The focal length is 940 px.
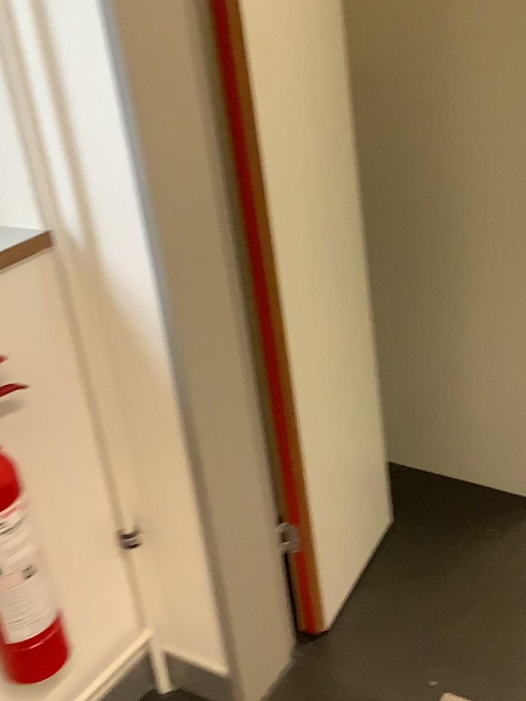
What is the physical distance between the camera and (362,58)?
6.69 feet

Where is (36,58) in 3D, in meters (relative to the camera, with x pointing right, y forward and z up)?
(-0.34, 1.39, 0.44)

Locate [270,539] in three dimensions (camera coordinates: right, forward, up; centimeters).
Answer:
(1, 186, -37)

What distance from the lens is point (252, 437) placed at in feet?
5.72

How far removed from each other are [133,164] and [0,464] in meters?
0.49

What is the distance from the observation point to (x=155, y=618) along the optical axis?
186 cm

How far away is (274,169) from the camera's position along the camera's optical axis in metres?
1.62

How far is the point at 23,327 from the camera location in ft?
5.00

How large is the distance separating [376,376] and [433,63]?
31.3 inches

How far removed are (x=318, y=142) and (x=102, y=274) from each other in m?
0.51

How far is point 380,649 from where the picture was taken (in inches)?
75.5

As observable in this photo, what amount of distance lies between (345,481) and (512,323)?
53cm

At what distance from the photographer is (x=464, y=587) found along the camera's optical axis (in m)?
2.04

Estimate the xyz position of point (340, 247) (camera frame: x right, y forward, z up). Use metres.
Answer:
(0.16, 1.92, 0.21)

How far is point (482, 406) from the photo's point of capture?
2261 mm

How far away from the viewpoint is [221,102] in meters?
1.50

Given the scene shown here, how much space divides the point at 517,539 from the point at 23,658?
45.6 inches
